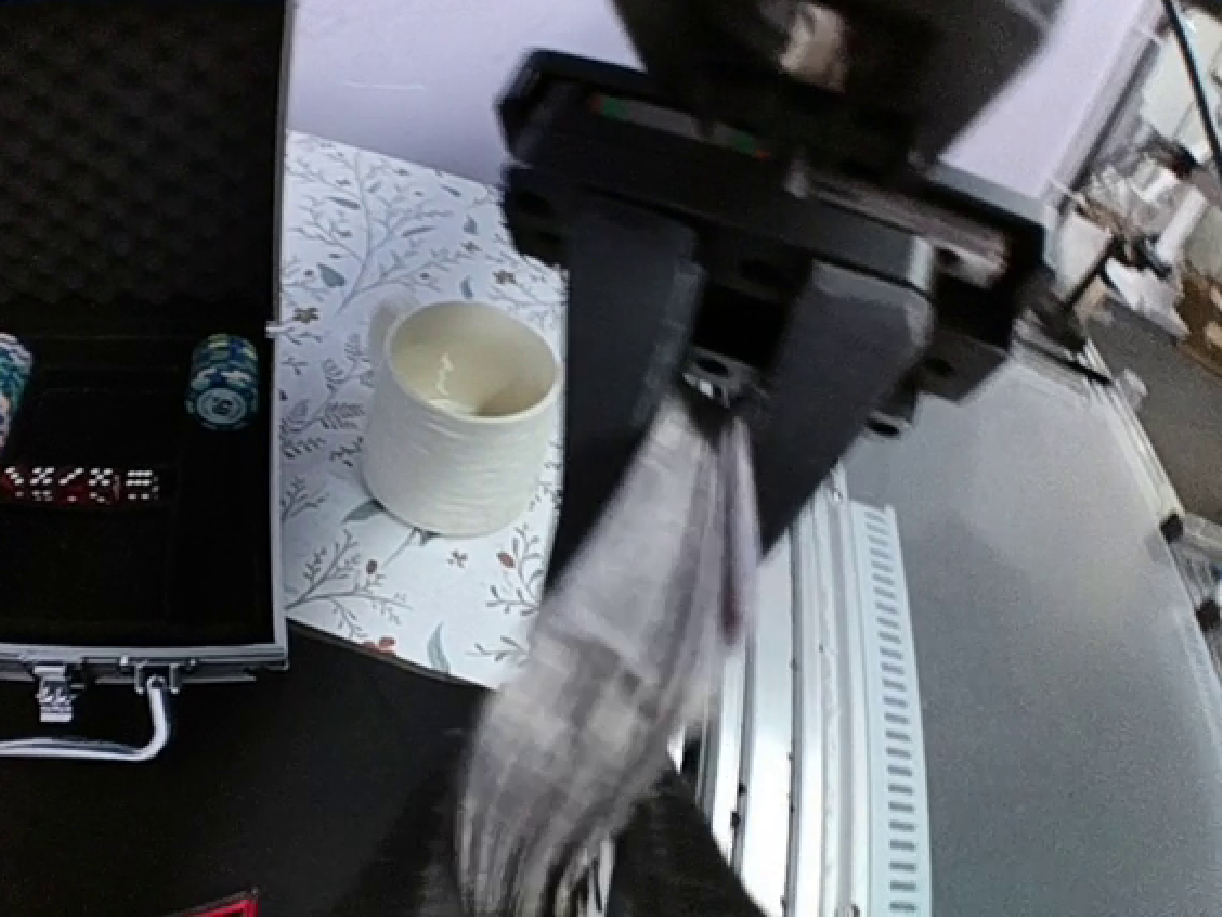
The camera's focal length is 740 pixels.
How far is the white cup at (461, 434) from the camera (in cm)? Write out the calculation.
Actual size ≈ 12.2 cm
Endpoints: (455, 536), (470, 305)
Size in pixels = sqrt((470 - 455)^2 + (536 - 305)^2) = 231 px
Distance from the camera = focal length * actual size / size in pixels = 740 * 12.2 / 231 = 39.1 cm
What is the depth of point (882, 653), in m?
0.383
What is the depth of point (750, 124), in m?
0.107
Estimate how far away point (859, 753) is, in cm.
33.1
